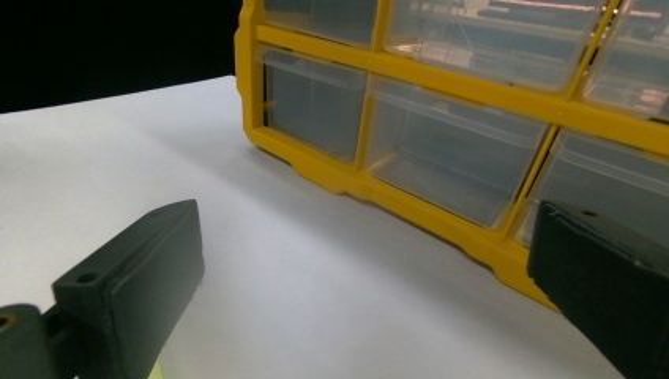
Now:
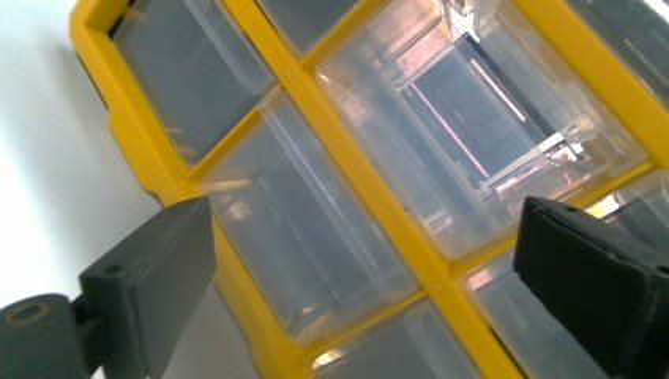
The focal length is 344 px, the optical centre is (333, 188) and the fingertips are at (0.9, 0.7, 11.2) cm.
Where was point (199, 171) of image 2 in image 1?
[359, 161]
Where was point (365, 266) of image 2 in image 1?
[498, 138]
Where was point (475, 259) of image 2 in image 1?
[577, 74]
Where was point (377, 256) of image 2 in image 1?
[502, 125]
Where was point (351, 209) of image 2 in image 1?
[464, 110]
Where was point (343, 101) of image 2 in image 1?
[420, 52]
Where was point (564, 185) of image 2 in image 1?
out of view
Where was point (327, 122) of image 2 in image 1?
[417, 71]
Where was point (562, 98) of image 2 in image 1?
out of view
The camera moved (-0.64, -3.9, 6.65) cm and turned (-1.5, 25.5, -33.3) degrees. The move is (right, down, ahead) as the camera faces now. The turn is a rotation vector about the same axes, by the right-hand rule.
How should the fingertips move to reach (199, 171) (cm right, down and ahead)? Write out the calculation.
In image 1: (359, 161)
Lens distortion: small
With the camera's turn undone = (359, 161) rotated by (1.5, -25.5, 33.3) degrees = (223, 125)
Disparity in y = 125 − 171 = -46 px
Pixels from centre = 125 − 188 = -63 px
Depth = (focal length × move down − pixels from centre × move ahead) ÷ disparity = (344 × (-3.9) − (-63) × 6.65) ÷ (-46) = (-1341.6 − (-418.95)) ÷ (-46) = -922.65 ÷ (-46) = 20.1 cm
Right of the camera = (x − centre x) × depth ÷ focal length = (199 − 333) × 20.1 ÷ 344 = -7.8 cm
Down from the camera = (y − centre y) × depth ÷ focal length = (171 − 188) × 20.1 ÷ 344 = -1.0 cm
From the fingertips = (right, down, depth) − fingertips = (-7.8, -1.0, 20.1) − (0.9, 0.7, 11.2) = (-8.7, -1.7, 8.9) cm
Is that point where the fingertips would close? no
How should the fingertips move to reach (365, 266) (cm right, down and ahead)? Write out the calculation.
In image 1: (498, 138)
Lens distortion: small
With the camera's turn undone = (498, 138) rotated by (1.5, -25.5, 33.3) degrees = (344, 183)
Disparity in y = 183 − 266 = -83 px
Pixels from centre = 183 − 188 = -5 px
Depth = (focal length × move down − pixels from centre × move ahead) ÷ disparity = (344 × (-3.9) − (-5) × 6.65) ÷ (-83) = (-1341.6 − (-33.25)) ÷ (-83) = -1308.35 ÷ (-83) = 15.8 cm
Right of the camera = (x − centre x) × depth ÷ focal length = (365 − 333) × 15.8 ÷ 344 = 1.5 cm
Down from the camera = (y − centre y) × depth ÷ focal length = (266 − 188) × 15.8 ÷ 344 = 3.6 cm
From the fingertips = (right, down, depth) − fingertips = (1.5, 3.6, 15.8) − (0.9, 0.7, 11.2) = (0.6, 2.9, 4.6) cm
Is that point where the fingertips would close? no
